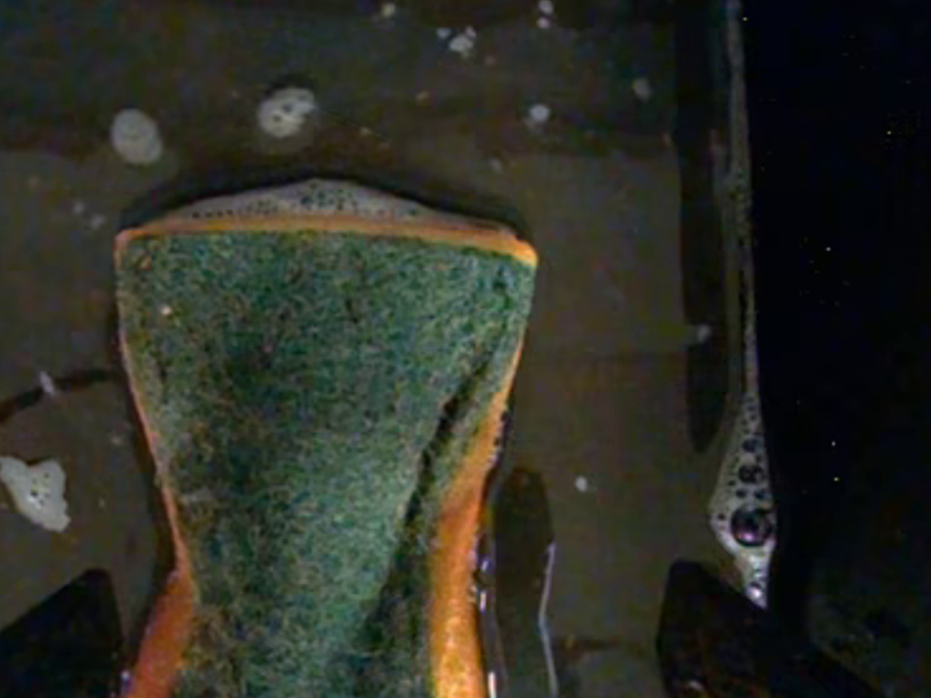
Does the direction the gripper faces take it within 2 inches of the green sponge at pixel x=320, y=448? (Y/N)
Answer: Y
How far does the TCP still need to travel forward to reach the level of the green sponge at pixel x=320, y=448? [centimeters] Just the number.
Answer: 1.2
